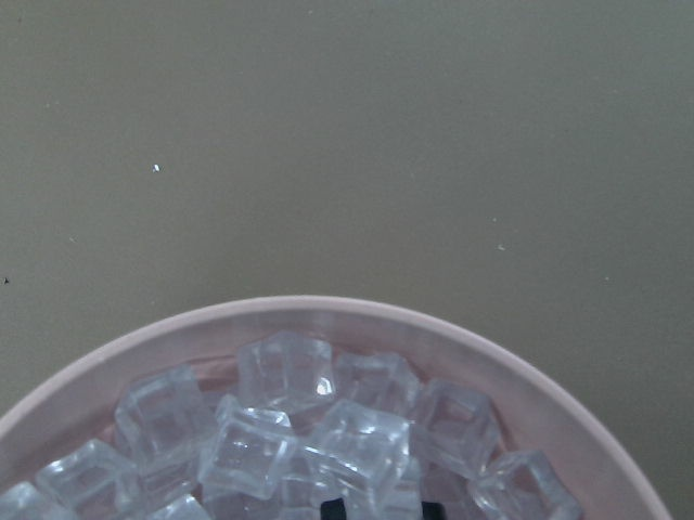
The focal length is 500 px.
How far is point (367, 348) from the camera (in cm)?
18.8
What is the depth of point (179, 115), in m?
0.231
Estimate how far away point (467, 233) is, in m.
0.226
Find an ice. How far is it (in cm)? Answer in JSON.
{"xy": [518, 488], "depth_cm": 17.0}
